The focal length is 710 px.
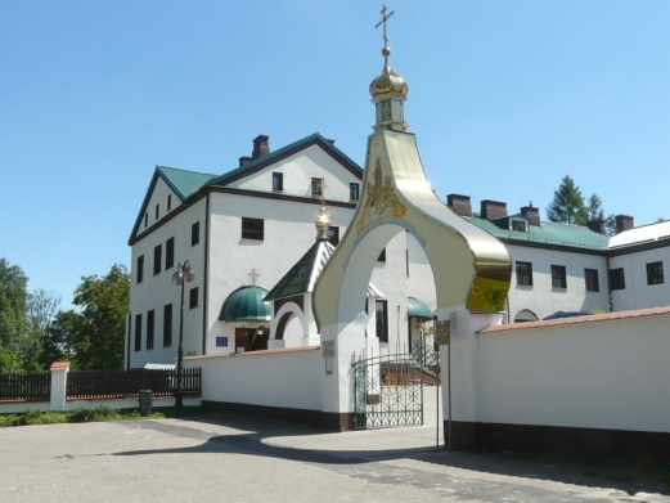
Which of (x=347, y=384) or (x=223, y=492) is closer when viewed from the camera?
(x=223, y=492)

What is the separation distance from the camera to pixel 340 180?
34.0m

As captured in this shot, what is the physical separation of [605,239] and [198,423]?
106 feet

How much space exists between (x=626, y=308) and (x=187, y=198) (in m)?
25.3

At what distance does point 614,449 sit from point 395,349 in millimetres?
22228

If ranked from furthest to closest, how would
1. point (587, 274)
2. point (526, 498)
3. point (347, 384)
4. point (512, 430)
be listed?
point (587, 274) → point (347, 384) → point (512, 430) → point (526, 498)

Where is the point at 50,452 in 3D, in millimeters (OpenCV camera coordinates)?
(-5302, 3744, 13446)

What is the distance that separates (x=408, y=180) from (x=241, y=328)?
1774cm

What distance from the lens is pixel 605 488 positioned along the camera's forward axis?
825 centimetres

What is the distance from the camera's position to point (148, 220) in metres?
40.6

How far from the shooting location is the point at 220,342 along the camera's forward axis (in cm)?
3011

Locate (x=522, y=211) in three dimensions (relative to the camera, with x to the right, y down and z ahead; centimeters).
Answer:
(1143, -243, 4299)

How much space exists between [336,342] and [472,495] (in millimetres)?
8030

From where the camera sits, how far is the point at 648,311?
9.56 m

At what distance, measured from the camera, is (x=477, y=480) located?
914cm

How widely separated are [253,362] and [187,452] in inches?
297

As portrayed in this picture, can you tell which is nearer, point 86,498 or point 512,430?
point 86,498

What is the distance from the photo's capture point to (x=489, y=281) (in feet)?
40.0

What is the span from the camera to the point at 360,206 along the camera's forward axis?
15.4 meters

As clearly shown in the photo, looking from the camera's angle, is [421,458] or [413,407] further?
[413,407]

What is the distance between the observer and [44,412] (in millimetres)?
22120

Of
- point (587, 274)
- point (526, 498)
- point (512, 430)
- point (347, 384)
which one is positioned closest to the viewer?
point (526, 498)

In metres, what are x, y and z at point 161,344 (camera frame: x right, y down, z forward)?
(-8.62, 4.60, 35.62)
